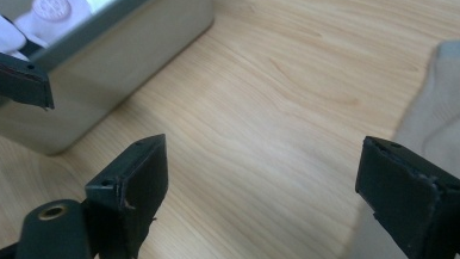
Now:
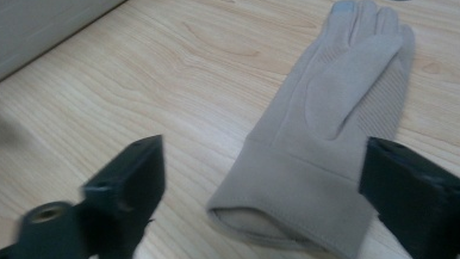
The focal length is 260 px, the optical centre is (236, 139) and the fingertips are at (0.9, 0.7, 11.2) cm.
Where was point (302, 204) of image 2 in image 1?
out of view
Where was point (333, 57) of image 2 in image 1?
[452, 117]
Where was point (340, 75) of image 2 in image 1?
out of view
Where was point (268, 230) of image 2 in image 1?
out of view
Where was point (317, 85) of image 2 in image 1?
[439, 150]
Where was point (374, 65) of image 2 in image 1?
out of view
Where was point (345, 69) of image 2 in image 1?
out of view
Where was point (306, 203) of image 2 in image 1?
out of view
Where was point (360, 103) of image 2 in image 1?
out of view
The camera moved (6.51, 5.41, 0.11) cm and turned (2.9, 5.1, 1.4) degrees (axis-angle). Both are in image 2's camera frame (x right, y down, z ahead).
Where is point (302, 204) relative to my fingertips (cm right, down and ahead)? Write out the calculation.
Match in image 1: out of view, so can't triangulate
Depth by eye ≈ 14.4 cm
Right of the camera = (x − centre x) × depth / focal length = (302 − 236) × 14.4 / 260 = 3.7 cm
Down from the camera = (y − centre y) × depth / focal length = (204 − 139) × 14.4 / 260 = 3.6 cm
From the fingertips = (right, down, depth) − fingertips = (3.7, 3.6, 14.4) − (0.9, 0.7, 11.2) = (2.8, 2.9, 3.2) cm
Between the fingers? no
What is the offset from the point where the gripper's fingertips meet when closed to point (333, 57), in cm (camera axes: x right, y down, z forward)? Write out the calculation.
Match in image 1: (452, 117)
Lens distortion: small
Without the rotation = (452, 117) rotated by (-2.9, -5.1, -1.4) degrees = (414, 127)
Disparity in x = 414 − 333 = 81 px
Pixels from centre = 414 − 236 = 178 px
Depth = (focal length × move right − pixels from centre × move ahead) / disparity = (260 × 6.51 − 178 × 0.11) / 81 = (1692.6 − 19.58) / 81 = 1673.02 / 81 = 20.7 cm
Right of the camera = (x − centre x) × depth / focal length = (333 − 236) × 20.7 / 260 = 7.7 cm
Down from the camera = (y − centre y) × depth / focal length = (57 − 139) × 20.7 / 260 = -6.5 cm
From the fingertips = (right, down, depth) − fingertips = (7.7, -6.5, 20.7) − (0.9, 0.7, 11.2) = (6.8, -7.2, 9.5) cm
Between the fingers? no
